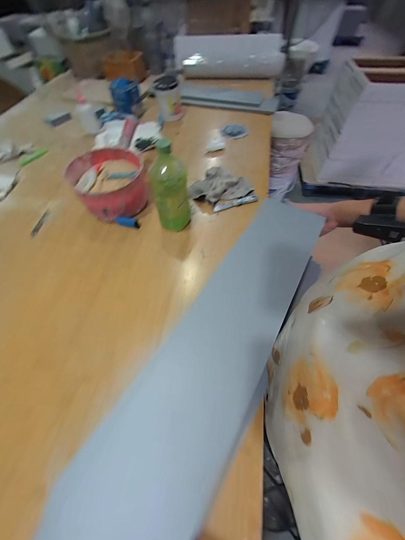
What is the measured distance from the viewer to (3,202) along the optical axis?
61.9 cm

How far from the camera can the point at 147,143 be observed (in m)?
0.783

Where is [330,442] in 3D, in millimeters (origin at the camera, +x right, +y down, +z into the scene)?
(101, 135, 161)

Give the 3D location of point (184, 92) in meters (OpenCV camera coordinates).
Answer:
(-0.081, -0.785, 0.908)

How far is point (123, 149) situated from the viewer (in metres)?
0.594

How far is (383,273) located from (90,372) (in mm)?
469

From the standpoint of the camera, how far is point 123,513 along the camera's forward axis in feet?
0.774

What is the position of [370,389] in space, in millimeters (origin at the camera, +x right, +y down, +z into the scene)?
(141, 101, 173)

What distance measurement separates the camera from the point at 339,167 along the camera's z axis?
1.514m

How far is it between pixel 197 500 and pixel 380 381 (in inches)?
10.77

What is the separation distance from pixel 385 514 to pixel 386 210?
15.99 inches

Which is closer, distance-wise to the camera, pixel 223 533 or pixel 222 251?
pixel 223 533

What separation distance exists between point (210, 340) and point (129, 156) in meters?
0.544

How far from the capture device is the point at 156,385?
0.365 metres

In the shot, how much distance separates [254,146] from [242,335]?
2.256 feet

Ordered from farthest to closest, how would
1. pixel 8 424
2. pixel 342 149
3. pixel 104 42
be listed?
pixel 342 149 > pixel 104 42 > pixel 8 424

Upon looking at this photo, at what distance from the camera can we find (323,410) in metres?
0.171

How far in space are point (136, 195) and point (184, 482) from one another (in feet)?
1.862

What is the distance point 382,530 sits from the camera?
0.129 m

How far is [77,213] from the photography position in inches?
23.37

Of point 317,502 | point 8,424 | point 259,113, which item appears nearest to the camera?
point 317,502

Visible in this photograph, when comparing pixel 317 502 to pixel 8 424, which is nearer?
pixel 317 502

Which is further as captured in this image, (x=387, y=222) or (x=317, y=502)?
(x=387, y=222)
